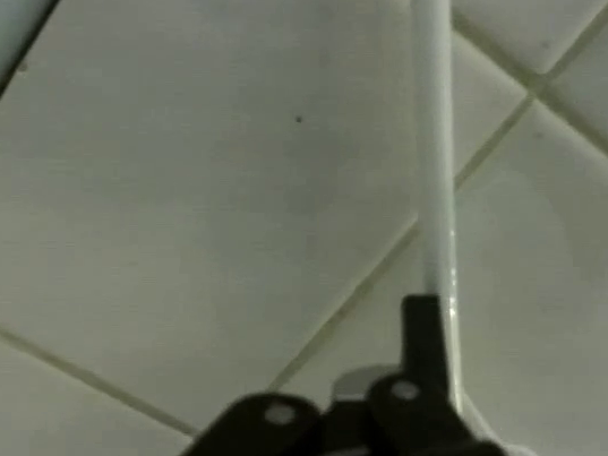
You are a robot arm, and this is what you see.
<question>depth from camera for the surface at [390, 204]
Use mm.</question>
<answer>170 mm.</answer>
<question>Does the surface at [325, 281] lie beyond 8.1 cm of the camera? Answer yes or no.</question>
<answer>Yes.</answer>
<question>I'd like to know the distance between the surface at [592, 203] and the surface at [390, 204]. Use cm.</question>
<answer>4.3 cm.</answer>
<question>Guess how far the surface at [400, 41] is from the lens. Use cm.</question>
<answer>15.5 cm.</answer>
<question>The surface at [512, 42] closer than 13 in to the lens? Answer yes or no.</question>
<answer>Yes.</answer>
